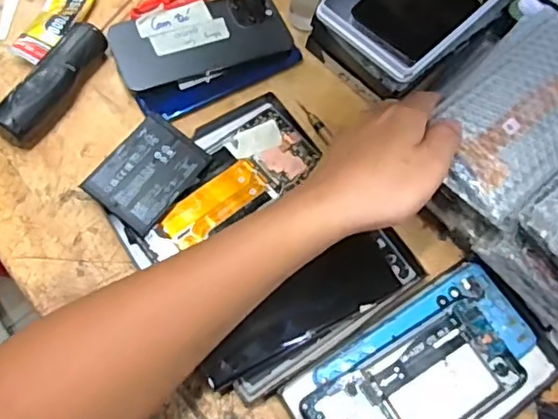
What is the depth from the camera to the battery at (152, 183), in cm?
48.8
